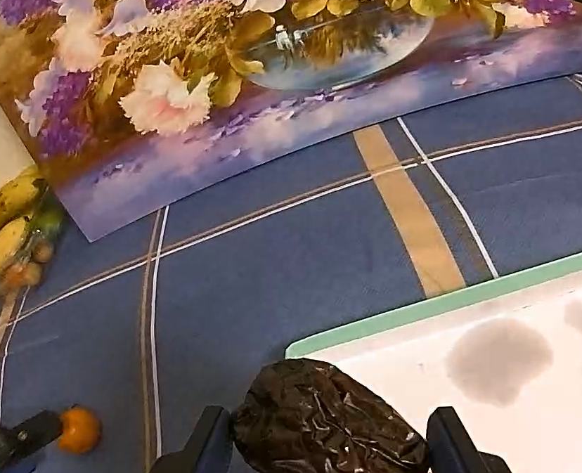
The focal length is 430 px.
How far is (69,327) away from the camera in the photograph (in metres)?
0.350

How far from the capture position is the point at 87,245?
1.405ft

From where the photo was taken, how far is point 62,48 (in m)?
0.320

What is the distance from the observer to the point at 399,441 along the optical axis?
0.324 feet

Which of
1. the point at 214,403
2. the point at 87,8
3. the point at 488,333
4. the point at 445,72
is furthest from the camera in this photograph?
the point at 445,72

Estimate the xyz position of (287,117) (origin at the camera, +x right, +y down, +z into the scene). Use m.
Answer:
(-0.005, -0.107, 0.377)

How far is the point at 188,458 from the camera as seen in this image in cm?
8.6

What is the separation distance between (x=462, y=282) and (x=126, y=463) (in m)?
0.248

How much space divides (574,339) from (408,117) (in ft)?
0.821

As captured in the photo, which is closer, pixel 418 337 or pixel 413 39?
pixel 418 337

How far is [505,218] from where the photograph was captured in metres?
0.265

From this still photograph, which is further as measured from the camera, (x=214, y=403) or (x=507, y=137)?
(x=507, y=137)

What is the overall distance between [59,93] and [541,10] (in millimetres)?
450

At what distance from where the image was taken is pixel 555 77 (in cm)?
35.7

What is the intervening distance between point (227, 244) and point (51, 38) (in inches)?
9.89

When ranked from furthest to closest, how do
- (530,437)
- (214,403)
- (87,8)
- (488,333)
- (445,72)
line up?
1. (445,72)
2. (87,8)
3. (214,403)
4. (488,333)
5. (530,437)

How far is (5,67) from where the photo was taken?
31.8 centimetres

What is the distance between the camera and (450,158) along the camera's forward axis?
32.0 cm

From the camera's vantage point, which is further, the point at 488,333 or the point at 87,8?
the point at 87,8

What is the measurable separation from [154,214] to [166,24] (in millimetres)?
184

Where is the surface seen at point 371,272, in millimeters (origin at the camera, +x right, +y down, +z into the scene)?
(52, 23, 272)

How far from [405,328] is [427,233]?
0.252 feet

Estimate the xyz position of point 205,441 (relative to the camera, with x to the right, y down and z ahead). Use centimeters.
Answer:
(-2.1, 4.8, 9.3)
